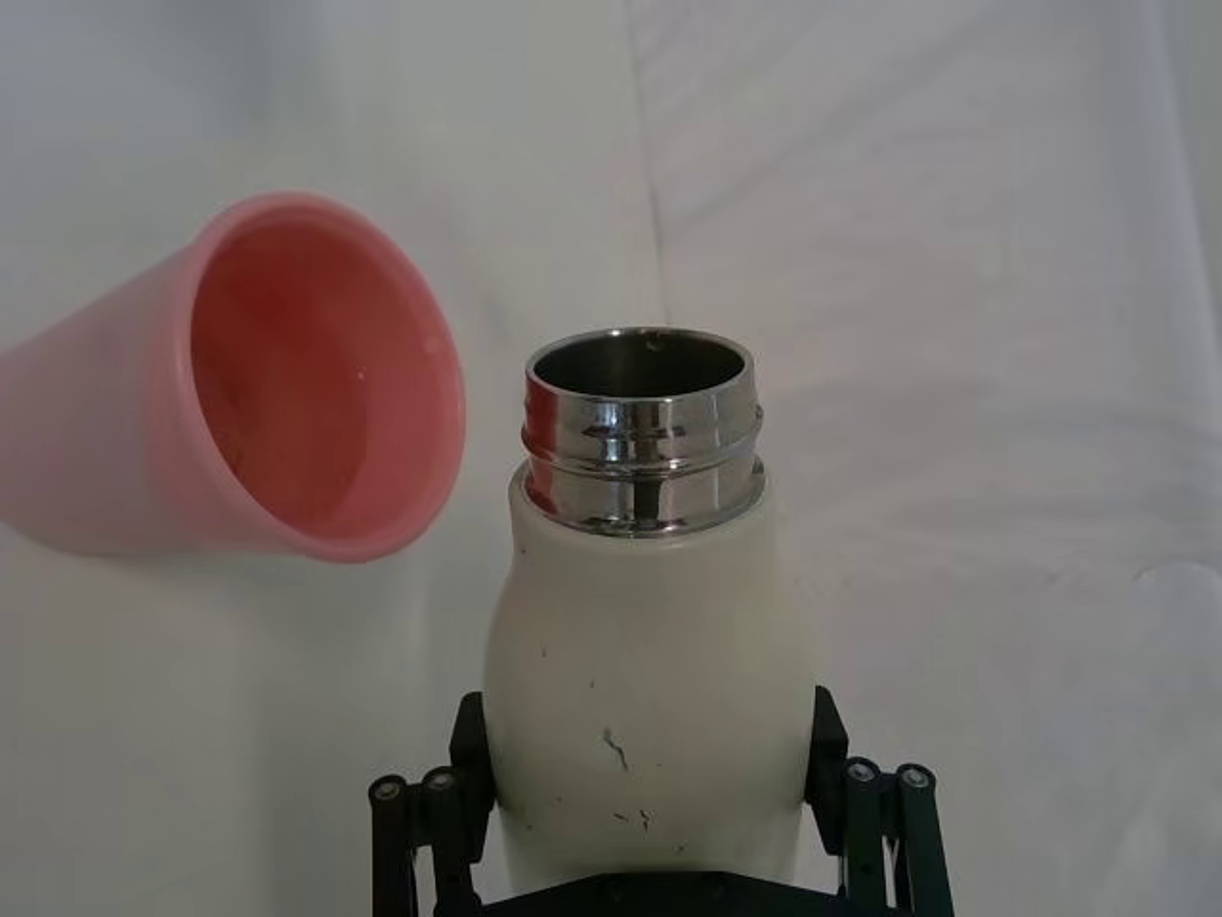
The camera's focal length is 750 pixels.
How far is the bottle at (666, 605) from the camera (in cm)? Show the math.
Physical size ≈ 5.5 cm
Edges: (496, 613), (786, 600)
Size in pixels = sqrt((786 - 496)^2 + (613 - 600)^2) = 290 px
Distance from the camera = focal length * physical size / size in pixels = 750 * 5.5 / 290 = 14.2 cm
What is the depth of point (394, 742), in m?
0.26
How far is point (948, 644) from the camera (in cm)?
45.2
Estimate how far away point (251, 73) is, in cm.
24.5
